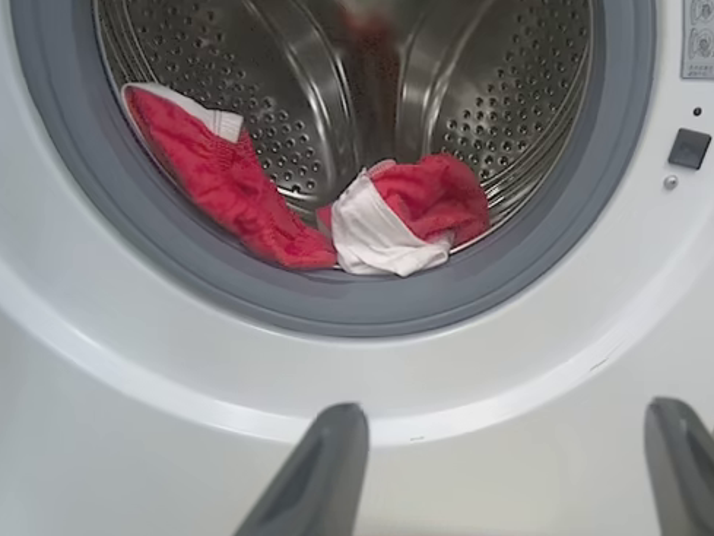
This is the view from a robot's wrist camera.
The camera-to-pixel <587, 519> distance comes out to 0.521 metres.
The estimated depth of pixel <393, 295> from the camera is 0.470 metres.
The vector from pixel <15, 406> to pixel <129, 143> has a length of 0.181 metres.
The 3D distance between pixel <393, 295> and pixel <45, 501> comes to 0.280 metres.
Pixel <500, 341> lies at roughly 0.468 metres from the camera.
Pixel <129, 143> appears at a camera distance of 0.451 metres.
